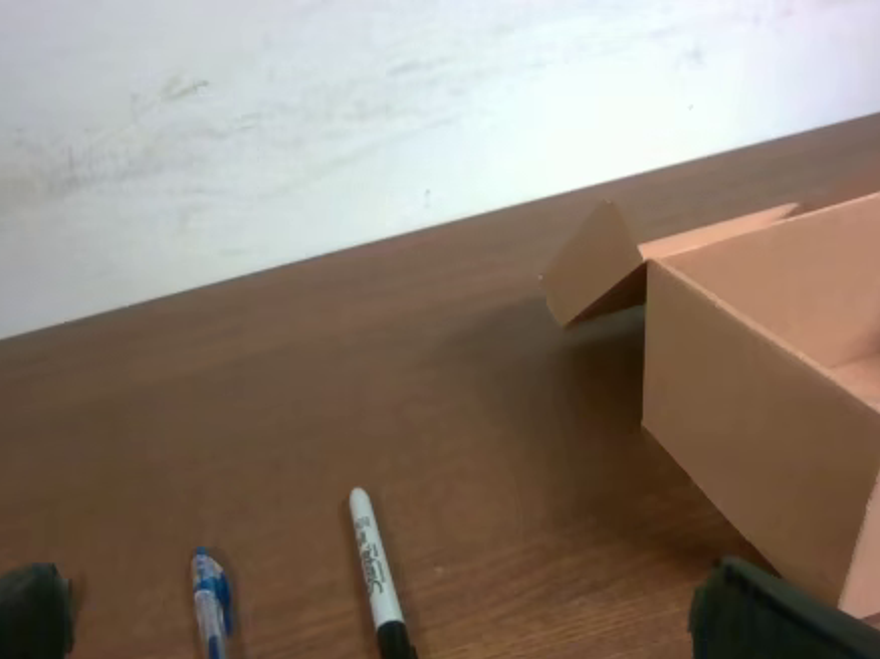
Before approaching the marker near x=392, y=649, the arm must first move 3 mm right and 147 mm down.
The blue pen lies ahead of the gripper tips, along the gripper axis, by 165 mm.
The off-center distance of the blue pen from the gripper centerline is 85 mm left.
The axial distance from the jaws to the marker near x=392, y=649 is 113 mm.
